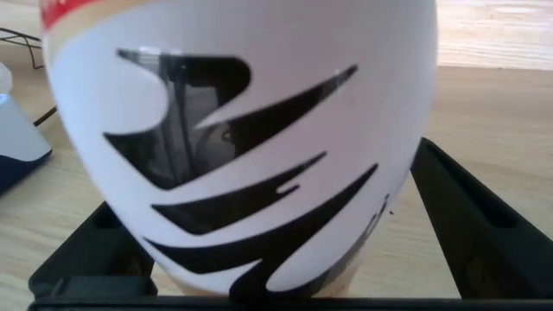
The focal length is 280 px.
**Question:** How far away from the viewer does the surface at (6, 121) sit in mm? Tell me briefly.
**Answer:** That's 247 millimeters.

**Question:** i need the depth for the surface at (537, 21)
Measure in mm. Tell me briefly.
**Answer:** I'd say 344 millimeters.

**Question:** Looking at this photo, is the surface at (10, 141) or the surface at (496, 241) farther from where the picture was taken? Tell me briefly.
**Answer:** That's the surface at (10, 141).

**Question:** Which is the closer of the two, the surface at (50, 241) or the surface at (504, 81)? Tell me briefly.
**Answer:** Going with the surface at (50, 241).

